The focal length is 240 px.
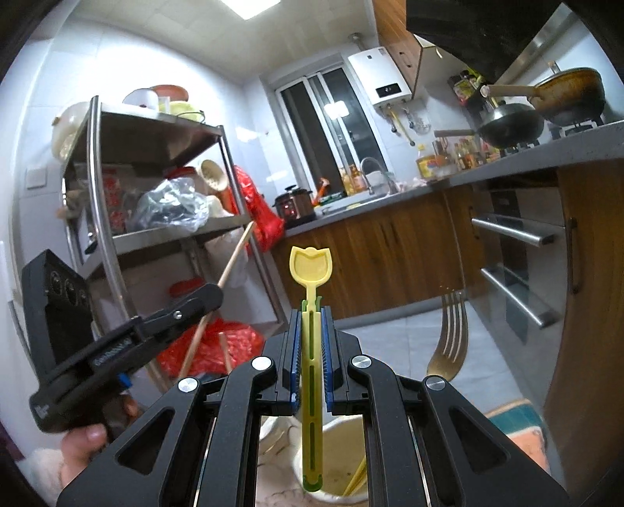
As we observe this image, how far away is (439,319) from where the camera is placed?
1.287 metres

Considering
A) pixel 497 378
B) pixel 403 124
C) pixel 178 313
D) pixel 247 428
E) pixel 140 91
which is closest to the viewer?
pixel 247 428

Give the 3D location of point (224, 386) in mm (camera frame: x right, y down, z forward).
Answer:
(-29, 43, 68)

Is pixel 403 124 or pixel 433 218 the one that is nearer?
pixel 433 218

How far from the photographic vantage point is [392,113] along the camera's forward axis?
1652 mm

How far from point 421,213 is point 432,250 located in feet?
0.773

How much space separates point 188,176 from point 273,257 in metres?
0.939

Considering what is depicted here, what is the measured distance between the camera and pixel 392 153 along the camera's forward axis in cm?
177.4

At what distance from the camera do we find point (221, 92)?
1526 mm

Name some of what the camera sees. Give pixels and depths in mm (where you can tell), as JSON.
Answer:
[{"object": "metal fork", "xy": [450, 335]}, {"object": "yellow spoon", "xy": [311, 273], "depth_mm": 140}, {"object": "cream holder", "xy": [339, 460]}]

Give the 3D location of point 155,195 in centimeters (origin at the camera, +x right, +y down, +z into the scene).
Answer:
(-40.1, -16.0, 50.5)

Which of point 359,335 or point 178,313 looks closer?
point 178,313

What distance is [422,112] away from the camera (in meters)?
1.559

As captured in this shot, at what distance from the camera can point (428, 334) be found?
120.2 cm

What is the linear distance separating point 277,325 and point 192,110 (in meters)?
0.870

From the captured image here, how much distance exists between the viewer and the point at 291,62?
5.875ft

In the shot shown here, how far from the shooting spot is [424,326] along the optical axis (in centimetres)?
129.6

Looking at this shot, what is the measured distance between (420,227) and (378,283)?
0.443 meters
